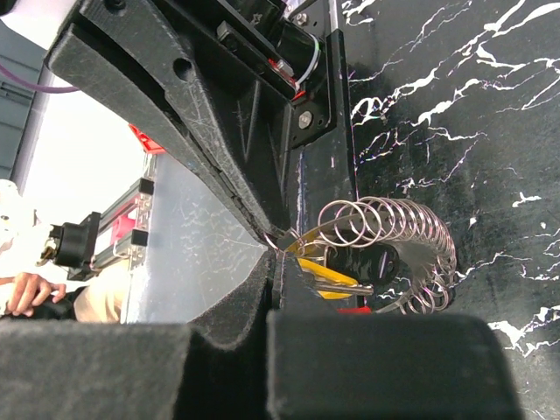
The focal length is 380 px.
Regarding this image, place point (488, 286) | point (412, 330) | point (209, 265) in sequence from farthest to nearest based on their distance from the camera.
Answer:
1. point (209, 265)
2. point (488, 286)
3. point (412, 330)

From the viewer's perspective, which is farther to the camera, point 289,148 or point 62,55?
point 289,148

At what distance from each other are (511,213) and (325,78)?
250 millimetres

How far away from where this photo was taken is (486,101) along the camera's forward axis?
26.5 centimetres

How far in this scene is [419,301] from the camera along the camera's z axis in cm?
26.1

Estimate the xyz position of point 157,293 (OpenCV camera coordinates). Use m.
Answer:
(-0.205, 0.140, 0.641)

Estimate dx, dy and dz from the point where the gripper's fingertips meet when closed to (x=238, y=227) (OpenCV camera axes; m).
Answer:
(-0.051, 0.003, 0.335)

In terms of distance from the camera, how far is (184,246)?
601 mm

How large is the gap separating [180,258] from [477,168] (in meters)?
0.464

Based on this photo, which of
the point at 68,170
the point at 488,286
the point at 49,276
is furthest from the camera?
the point at 68,170

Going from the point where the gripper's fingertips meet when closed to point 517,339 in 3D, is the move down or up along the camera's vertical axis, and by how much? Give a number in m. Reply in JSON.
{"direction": "down", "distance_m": 0.057}

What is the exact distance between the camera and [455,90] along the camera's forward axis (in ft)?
0.939

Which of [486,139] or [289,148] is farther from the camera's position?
[486,139]

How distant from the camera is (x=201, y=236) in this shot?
561 mm

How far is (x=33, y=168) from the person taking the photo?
1.884 m

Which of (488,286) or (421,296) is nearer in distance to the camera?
(488,286)

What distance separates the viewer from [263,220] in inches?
6.28

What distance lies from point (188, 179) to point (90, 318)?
48.2cm

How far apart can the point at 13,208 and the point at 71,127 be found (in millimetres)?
867

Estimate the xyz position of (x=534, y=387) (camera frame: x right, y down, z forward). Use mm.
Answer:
(142, 99, 202)

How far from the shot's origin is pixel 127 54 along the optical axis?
0.162 m

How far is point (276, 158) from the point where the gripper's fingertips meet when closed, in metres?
0.059

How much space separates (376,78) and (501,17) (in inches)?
4.45

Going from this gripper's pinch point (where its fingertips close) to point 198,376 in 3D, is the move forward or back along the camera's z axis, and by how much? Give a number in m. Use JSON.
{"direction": "back", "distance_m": 0.110}

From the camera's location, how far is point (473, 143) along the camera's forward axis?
0.264 meters

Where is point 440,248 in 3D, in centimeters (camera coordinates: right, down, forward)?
(10.3, 2.5, 23.9)

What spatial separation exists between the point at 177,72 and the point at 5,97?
7.729 ft
